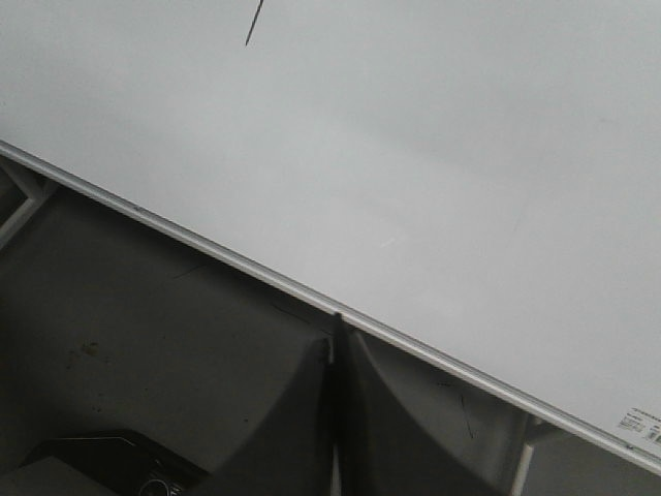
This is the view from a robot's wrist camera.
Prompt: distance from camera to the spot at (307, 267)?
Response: 49.9cm.

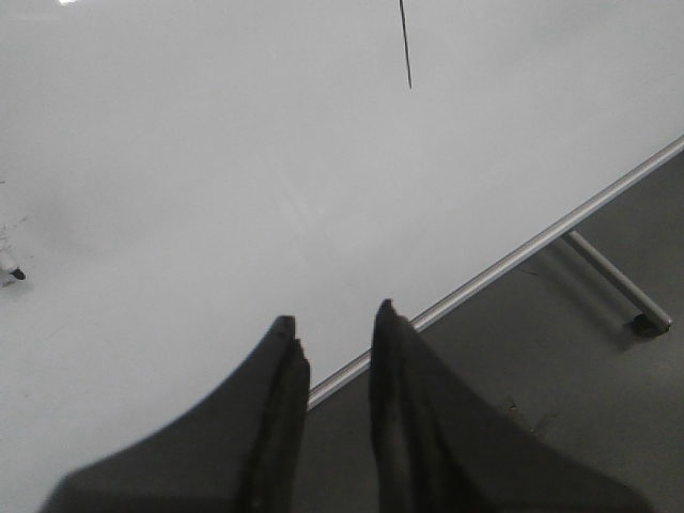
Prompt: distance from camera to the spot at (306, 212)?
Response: 40.1cm.

